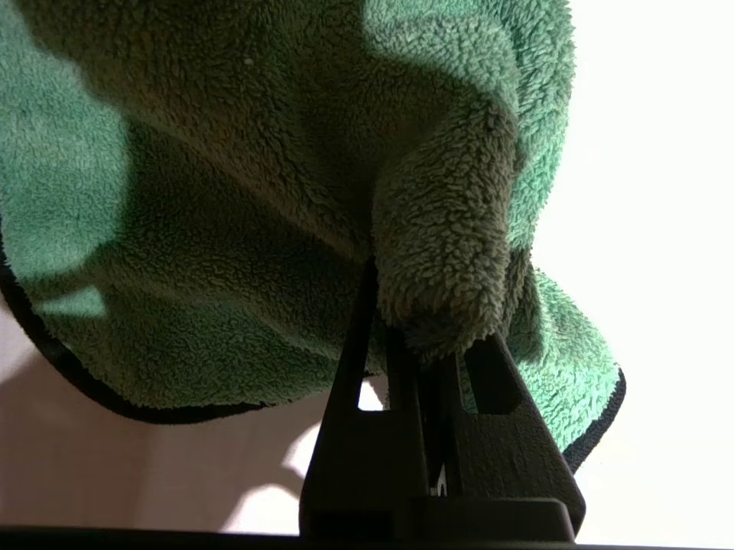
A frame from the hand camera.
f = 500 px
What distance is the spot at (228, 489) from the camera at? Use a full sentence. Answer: The spot at (228, 489) appears at a camera distance of 17.7 cm.
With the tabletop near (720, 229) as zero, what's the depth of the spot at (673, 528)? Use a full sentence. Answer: Subtracting the depth of the tabletop near (720, 229) from that of the spot at (673, 528) gives 5.7 cm.
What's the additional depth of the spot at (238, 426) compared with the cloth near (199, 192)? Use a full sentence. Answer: The distance from the camera to the spot at (238, 426) exceeds that to the cloth near (199, 192) by 3.6 cm.
